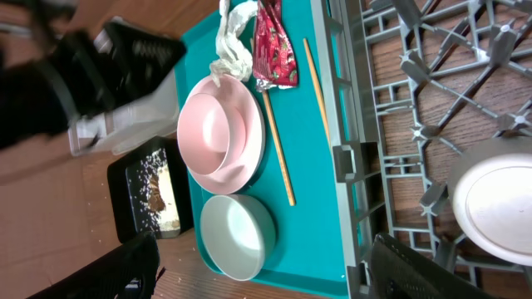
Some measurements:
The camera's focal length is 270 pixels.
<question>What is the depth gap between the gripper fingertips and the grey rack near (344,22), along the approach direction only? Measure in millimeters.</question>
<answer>Something like 199 millimeters.</answer>
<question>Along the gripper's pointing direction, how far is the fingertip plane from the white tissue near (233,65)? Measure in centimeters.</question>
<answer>32.5 centimeters more.</answer>
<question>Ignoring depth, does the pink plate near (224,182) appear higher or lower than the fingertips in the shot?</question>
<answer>The pink plate near (224,182) is higher in the shot.</answer>
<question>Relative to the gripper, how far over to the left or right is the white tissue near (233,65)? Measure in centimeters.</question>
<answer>Close to 4.4 centimeters left.</answer>
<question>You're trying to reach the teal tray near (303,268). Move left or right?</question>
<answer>Pretty sure it's right.</answer>
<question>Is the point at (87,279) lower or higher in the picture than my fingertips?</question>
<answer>The point at (87,279) is lower in the picture.</answer>
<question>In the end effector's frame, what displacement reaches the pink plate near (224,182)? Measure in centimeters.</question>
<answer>Go 6.2 centimeters left, 15.2 centimeters down and 28.9 centimeters forward.</answer>
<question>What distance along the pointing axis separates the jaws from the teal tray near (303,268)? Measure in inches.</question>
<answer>Approximately 7.3 inches.</answer>
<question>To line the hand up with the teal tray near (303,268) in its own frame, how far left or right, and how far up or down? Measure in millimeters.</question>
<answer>Aligning the claw with the teal tray near (303,268) in the gripper frame takes 52 millimeters right and 221 millimeters down.</answer>
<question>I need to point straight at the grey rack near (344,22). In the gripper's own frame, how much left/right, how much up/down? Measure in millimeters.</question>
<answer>The alignment correction needed for the grey rack near (344,22) in the end effector's frame is 72 millimeters right and 75 millimeters up.</answer>
